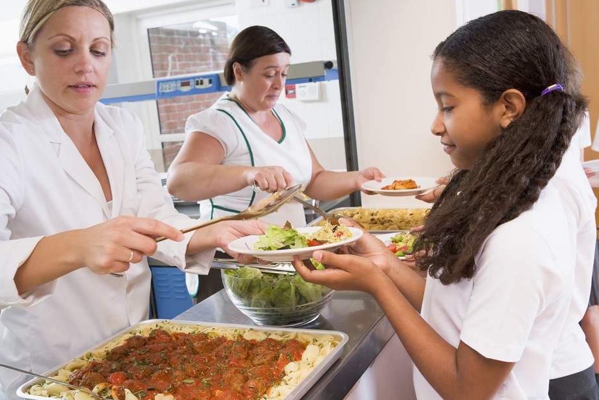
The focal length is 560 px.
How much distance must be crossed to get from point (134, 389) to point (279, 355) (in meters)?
0.32

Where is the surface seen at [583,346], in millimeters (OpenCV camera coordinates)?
(669, 344, 1314)

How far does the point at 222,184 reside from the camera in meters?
2.16

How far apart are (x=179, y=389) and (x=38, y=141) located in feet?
2.46

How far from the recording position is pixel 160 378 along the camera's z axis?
4.02ft

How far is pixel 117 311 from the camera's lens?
5.05 feet

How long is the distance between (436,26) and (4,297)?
285cm

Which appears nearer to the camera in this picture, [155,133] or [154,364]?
[154,364]

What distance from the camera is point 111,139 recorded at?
169 cm

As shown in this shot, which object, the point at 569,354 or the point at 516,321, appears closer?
the point at 516,321

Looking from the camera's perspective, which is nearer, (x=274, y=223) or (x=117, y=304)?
(x=117, y=304)

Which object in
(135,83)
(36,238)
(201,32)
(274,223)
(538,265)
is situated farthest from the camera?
(201,32)

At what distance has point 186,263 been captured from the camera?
5.24 feet

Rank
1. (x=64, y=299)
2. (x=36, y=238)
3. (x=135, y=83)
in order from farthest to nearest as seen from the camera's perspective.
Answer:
(x=135, y=83) → (x=64, y=299) → (x=36, y=238)

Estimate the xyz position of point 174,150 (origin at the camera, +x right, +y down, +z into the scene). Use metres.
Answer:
(-1.15, -0.46, 5.12)

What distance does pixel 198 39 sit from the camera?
4991 mm

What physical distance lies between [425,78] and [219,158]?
1.59 m

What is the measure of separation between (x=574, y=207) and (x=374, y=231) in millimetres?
1219

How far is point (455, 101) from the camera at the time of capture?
1106 mm

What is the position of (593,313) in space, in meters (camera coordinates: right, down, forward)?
(1.46, 0.56, 2.77)

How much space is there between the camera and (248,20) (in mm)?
4347

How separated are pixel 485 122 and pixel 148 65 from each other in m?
4.63

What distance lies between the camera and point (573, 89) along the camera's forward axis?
111 centimetres
